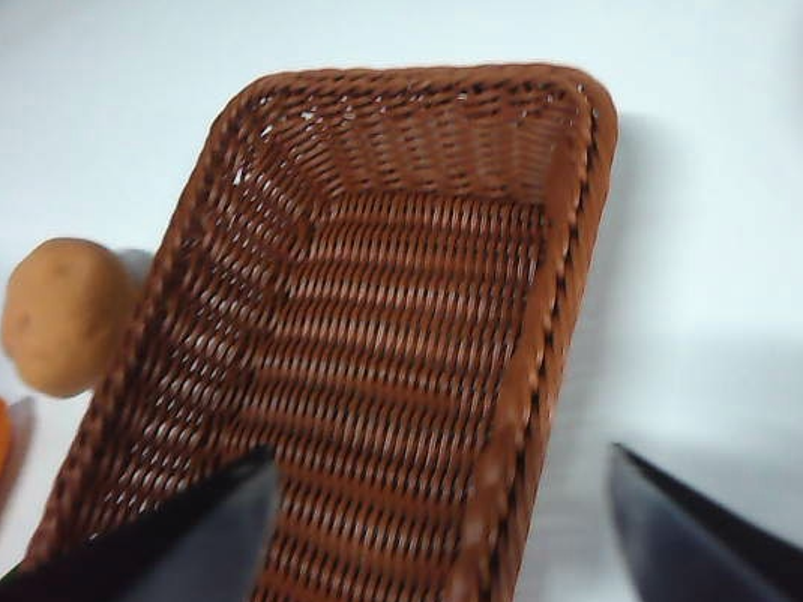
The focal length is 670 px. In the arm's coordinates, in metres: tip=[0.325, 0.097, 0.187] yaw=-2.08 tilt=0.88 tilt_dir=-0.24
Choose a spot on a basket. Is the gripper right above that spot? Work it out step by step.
Basket: at (403, 364)
Going straight down, the gripper lands at: (570, 594)
Offset right in the picture ≈ -0.067 m
Offset up in the picture ≈ 0.100 m
Picture right, in the arm's axes = (cos(yaw), sin(yaw)) = (cos(-2.08), sin(-2.08)) = (-0.487, -0.873)
Picture up, in the arm's axes = (-sin(yaw), cos(yaw)) = (0.873, -0.487)
Move = offset right * picture right + offset up * picture up = -0.067 * (-0.487, -0.873) + 0.100 * (0.873, -0.487) = (0.120, 0.010) m
Goal = tip + move = (0.325, 0.097) + (0.120, 0.010) = (0.445, 0.107) m
Length of the move = sqrt(0.120^2 + 0.010^2) = 0.120 m
Lined up (within 0.02 m)? 0.120 >= 0.02, so no
